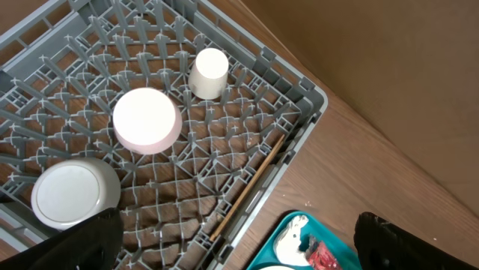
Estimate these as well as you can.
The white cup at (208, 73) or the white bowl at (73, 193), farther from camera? the white cup
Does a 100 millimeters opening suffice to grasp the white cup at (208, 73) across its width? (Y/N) Y
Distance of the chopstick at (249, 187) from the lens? 480 millimeters
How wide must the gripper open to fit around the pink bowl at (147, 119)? 107 millimeters
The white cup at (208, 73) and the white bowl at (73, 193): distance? 276 millimeters
